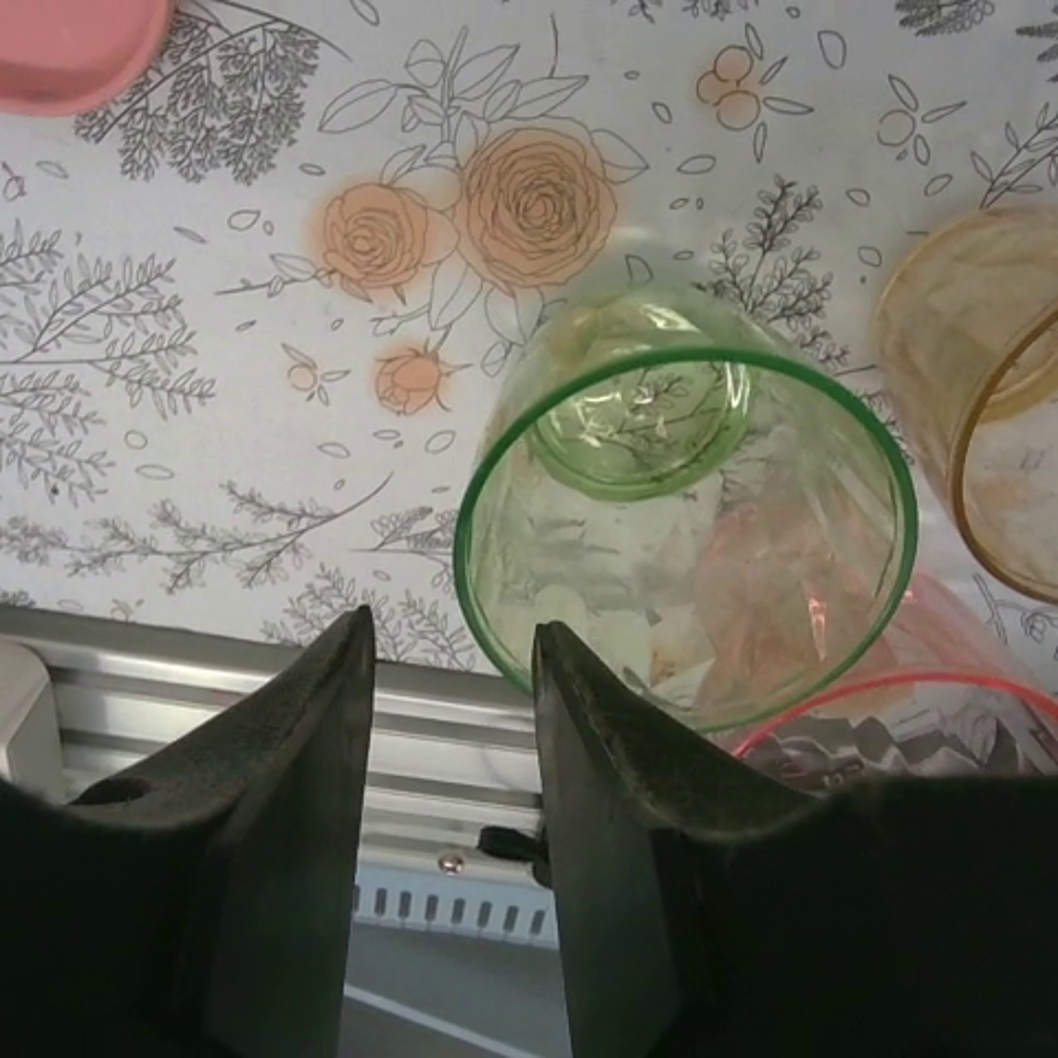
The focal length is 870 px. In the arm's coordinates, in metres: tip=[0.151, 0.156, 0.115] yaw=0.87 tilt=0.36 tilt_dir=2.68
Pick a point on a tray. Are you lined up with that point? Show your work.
Tray: at (29, 56)
Going straight down, the gripper lands at: (461, 588)
Gap right in the picture ≈ -0.110 m
Gap up in the picture ≈ 0.087 m
Picture right, in the arm's axes = (cos(yaw), sin(yaw)) = (cos(0.87), sin(0.87)) = (0.645, 0.764)
Picture up, in the arm's axes = (-sin(yaw), cos(yaw)) = (-0.764, 0.645)
Move = gap right × picture right + gap up × picture up = -0.110 × (0.645, 0.764) + 0.087 × (-0.764, 0.645) = (-0.137, -0.028) m
Target = tip + move = (0.151, 0.156) + (-0.137, -0.028) = (0.014, 0.128) m
Distance to move = √((-0.137)² + (-0.028)²) = 0.140 m
Lined up (within 0.02 m)? 0.140 ≥ 0.02, so no
